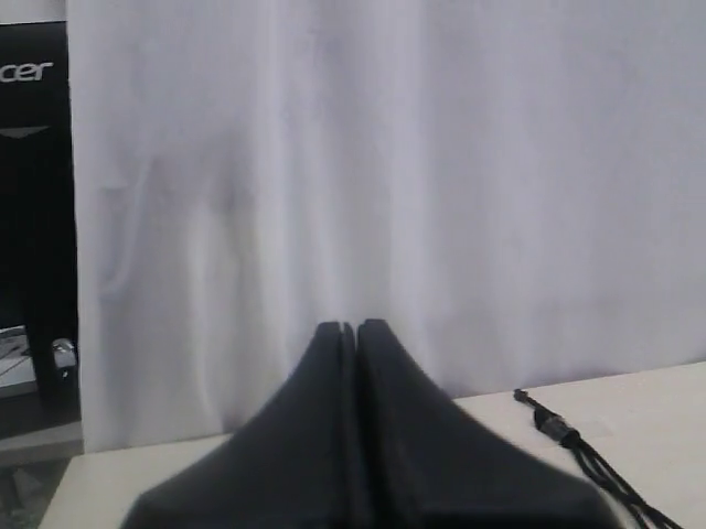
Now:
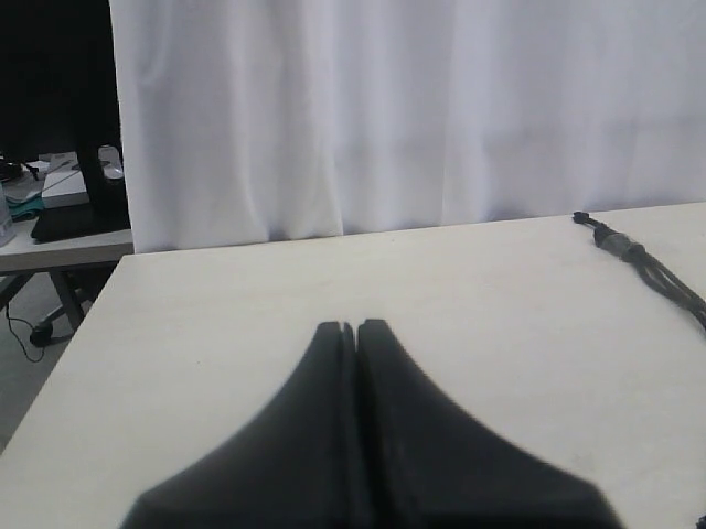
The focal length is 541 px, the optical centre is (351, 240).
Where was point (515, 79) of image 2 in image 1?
[449, 273]
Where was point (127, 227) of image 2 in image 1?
[75, 420]
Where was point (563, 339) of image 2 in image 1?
out of view
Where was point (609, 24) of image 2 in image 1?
[523, 227]
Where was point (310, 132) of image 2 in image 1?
[265, 329]
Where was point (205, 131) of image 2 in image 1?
[163, 332]
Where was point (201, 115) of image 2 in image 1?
[160, 318]
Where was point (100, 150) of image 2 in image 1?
[54, 342]
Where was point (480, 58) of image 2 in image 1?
[416, 258]
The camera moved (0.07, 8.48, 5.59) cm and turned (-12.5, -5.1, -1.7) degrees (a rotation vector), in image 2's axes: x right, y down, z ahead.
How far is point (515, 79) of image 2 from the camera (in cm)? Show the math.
In image 1: (449, 273)
Lens distortion: small
With the camera's turn undone = (449, 273) rotated by (12.5, 5.1, 1.7) degrees = (502, 157)
Shift in y = 157 − 79 = 78 px
Pixels from centre = 157 − 240 = -83 px
Depth = (focal length × move down − pixels from centre × move ahead) ÷ shift = (541 × 8.48 − (-83) × 5.59) ÷ 78 = (4587.68 − (-463.97)) ÷ 78 = 5051.65 ÷ 78 = 64.8 cm
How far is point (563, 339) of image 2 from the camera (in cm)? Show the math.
In image 1: out of view, so can't triangulate
Depth ≈ 48.2 cm
